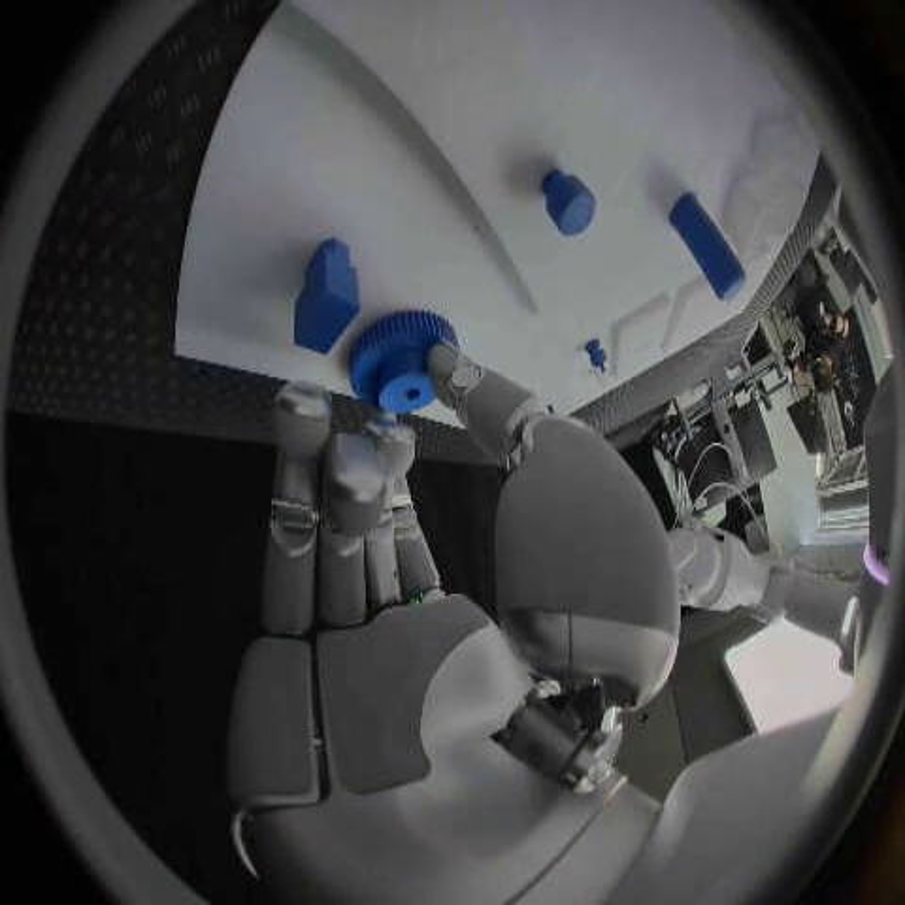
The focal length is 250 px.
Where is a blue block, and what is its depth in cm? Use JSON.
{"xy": [329, 302], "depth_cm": 6.1}
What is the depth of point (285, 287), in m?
0.08
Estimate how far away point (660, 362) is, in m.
0.27
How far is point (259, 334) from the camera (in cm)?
9.0
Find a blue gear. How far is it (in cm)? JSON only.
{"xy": [387, 366], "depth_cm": 11.3}
